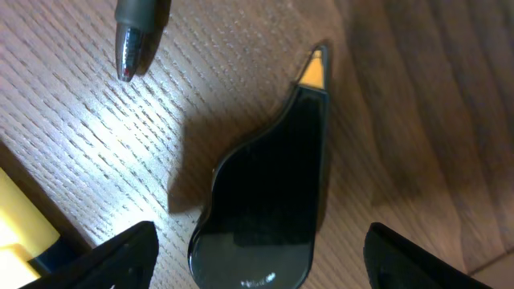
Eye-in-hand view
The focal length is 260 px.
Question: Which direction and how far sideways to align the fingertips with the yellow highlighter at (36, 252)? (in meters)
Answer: left: 0.080 m

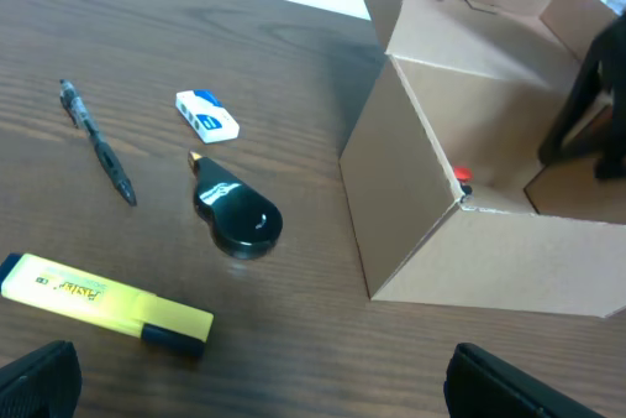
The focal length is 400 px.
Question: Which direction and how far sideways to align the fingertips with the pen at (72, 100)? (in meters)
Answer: left: 0.145 m

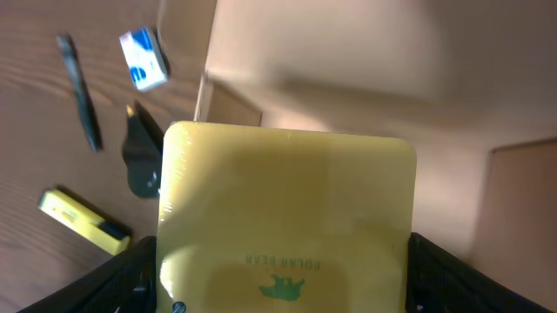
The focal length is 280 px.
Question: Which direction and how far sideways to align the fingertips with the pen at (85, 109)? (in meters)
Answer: left: 0.205 m

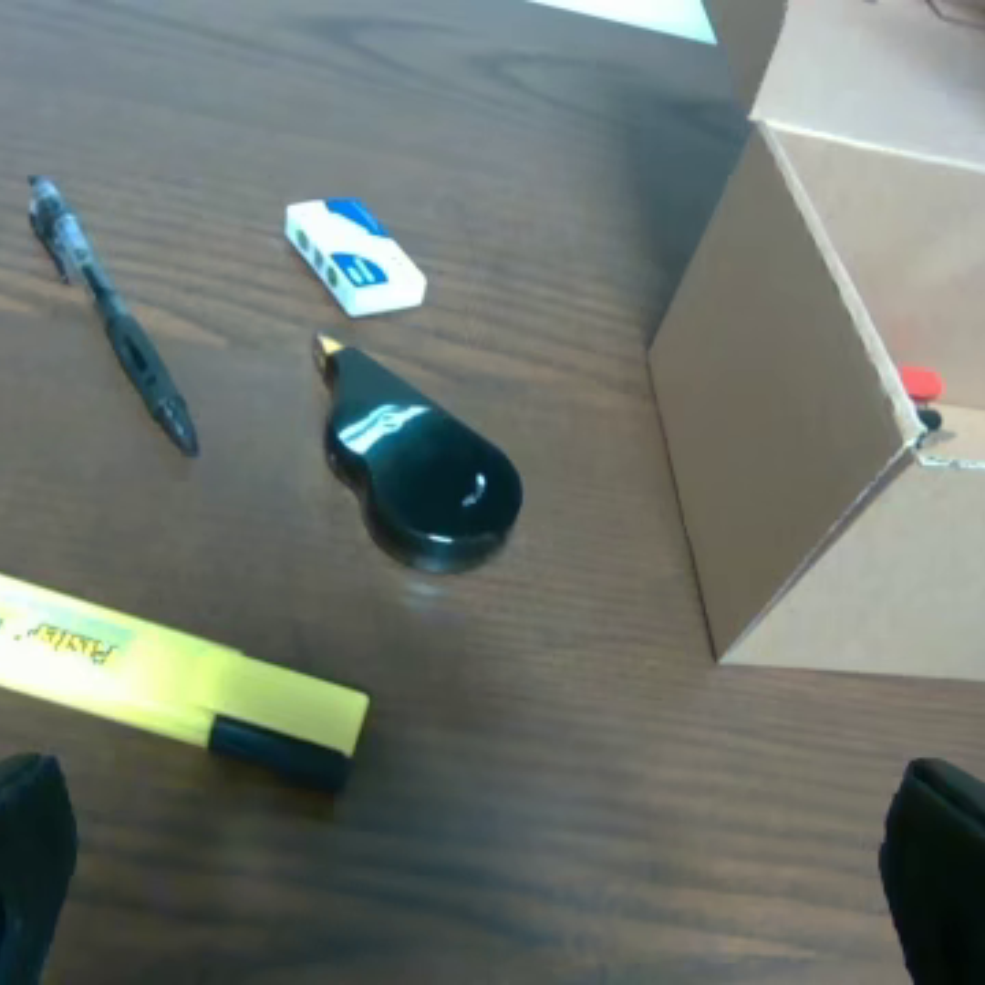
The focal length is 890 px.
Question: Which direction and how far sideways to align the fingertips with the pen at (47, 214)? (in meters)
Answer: left: 0.149 m

